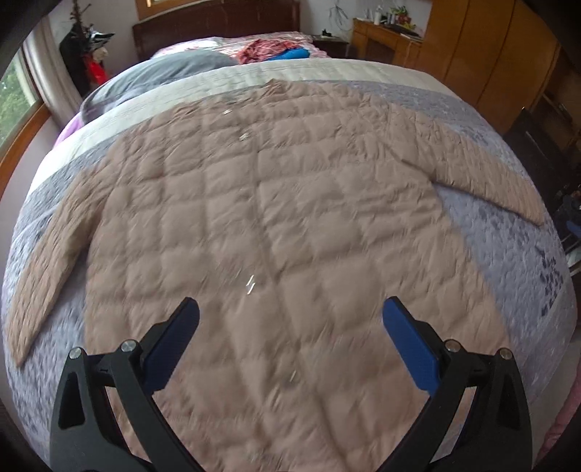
**Are the camera and the spot at pixel (329, 204) separated by more than 8 centimetres? (yes/no)**
yes

**I'd like the distance from the camera to the spot at pixel (149, 98). Answer in centimetres.**
37.5 centimetres

**Which is the closer of the two, the spot at pixel (275, 123) or the spot at pixel (305, 244)?**
the spot at pixel (305, 244)

**How far are the spot at pixel (298, 318) and the spot at pixel (149, 98) from each other? Answer in centimetres.**
57.6 centimetres

**I'd like to know which is nearer the camera: the spot at pixel (458, 198) or the spot at pixel (138, 301).**
the spot at pixel (138, 301)

**depth of the spot at pixel (298, 318)
Answer in centimetres.**
15.8 centimetres

**I'm wondering how far the spot at pixel (458, 198) is from the spot at pixel (275, 123). Answer in centimetres.**
27.7 centimetres

